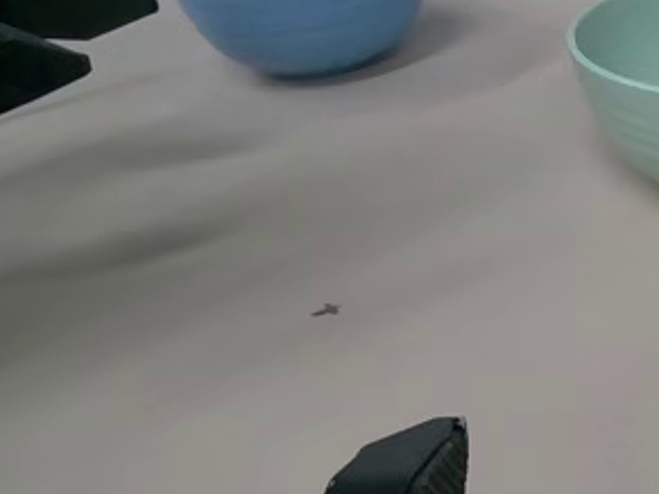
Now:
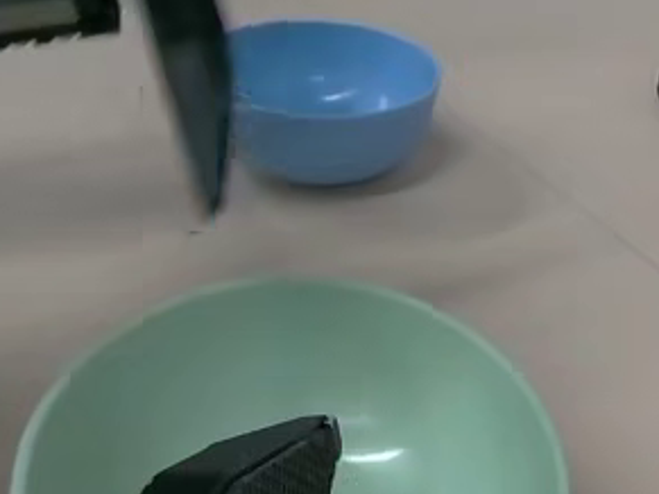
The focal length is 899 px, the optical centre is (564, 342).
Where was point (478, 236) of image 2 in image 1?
[487, 88]
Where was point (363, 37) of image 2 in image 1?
out of view
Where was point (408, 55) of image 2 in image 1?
out of view
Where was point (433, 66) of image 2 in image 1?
out of view
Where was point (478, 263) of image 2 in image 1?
[488, 110]
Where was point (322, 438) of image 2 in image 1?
on the gripper
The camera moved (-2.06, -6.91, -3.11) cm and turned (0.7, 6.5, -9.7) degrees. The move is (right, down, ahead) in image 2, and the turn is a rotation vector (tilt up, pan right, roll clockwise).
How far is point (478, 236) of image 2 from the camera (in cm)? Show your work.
Match in image 1: (487, 88)
Lens distortion: small
With the camera's turn undone = (487, 88) rotated by (-0.7, -6.5, 9.7) degrees = (428, 78)
Shift in y = 78 - 236 = -158 px
Pixels from centre = 78 - 342 = -264 px
Depth = (focal length * move down - pixels from centre * move ahead) / shift = (899 * (-6.91) - (-264) * (-3.11)) / (-158) = (-6212.09 - 821.04) / (-158) = -7033.13 / (-158) = 44.5 cm
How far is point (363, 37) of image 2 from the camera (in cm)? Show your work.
Match in image 1: out of view, so can't triangulate
Depth by eye ≈ 51.4 cm
